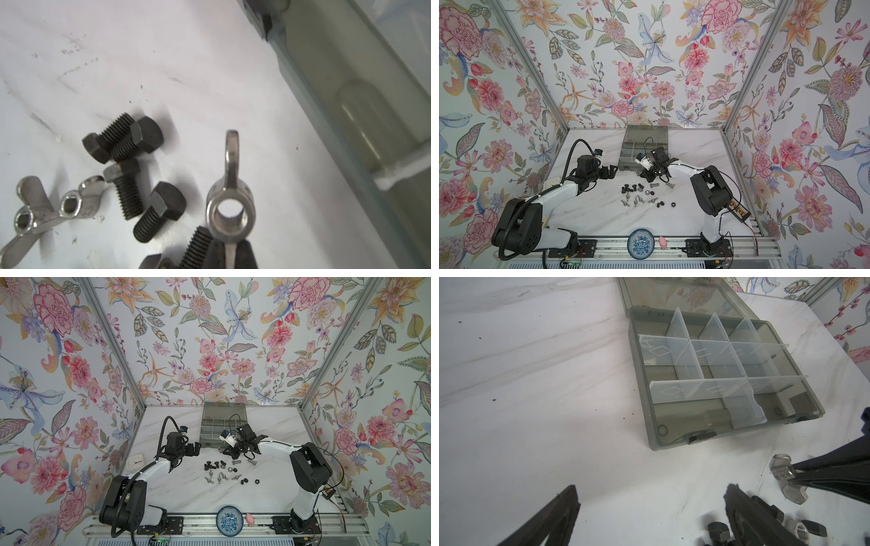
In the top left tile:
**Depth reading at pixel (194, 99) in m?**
0.183 m

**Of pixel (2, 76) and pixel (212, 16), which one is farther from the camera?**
pixel (2, 76)

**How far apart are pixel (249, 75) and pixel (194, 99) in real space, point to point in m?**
0.042 m

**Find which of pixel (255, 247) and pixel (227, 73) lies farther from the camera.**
pixel (227, 73)

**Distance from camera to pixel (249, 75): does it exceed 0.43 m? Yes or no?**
no

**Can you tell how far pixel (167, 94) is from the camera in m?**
0.191 m

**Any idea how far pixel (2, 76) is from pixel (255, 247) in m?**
0.271 m

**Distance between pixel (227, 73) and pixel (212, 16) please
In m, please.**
0.047 m

